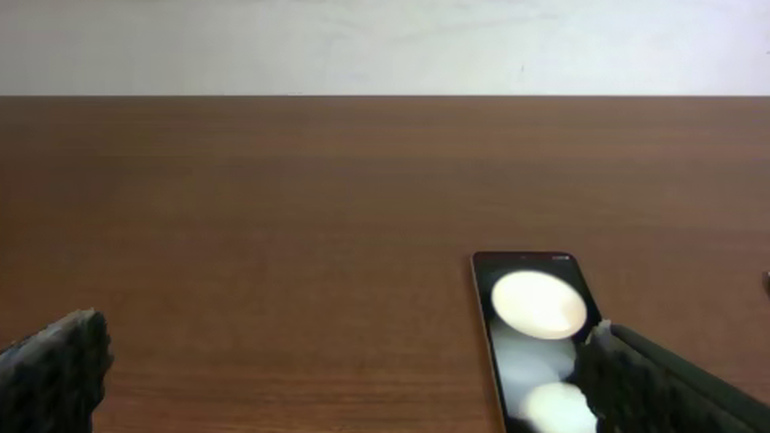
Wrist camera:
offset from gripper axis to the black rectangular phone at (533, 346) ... right 4.1 in; down 6.1 in
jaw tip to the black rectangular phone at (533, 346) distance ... 9.4 in
